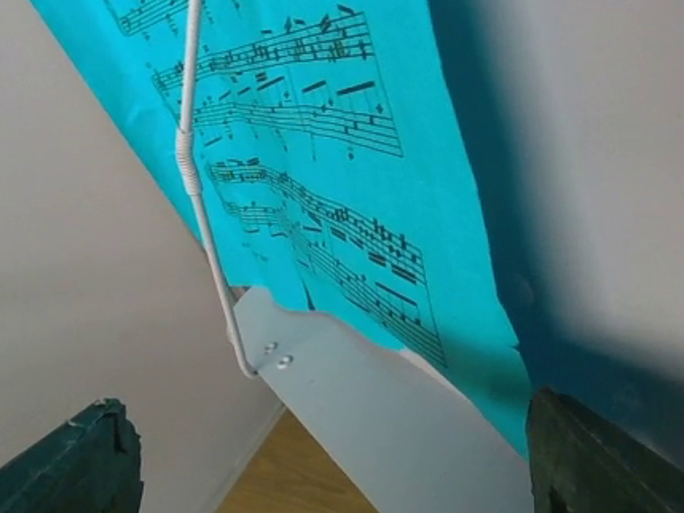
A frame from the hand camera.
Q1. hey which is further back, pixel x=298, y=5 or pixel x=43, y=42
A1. Pixel x=43, y=42.

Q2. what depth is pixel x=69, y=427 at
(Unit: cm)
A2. 8cm.

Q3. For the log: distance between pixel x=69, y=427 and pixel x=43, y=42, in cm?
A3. 67cm.

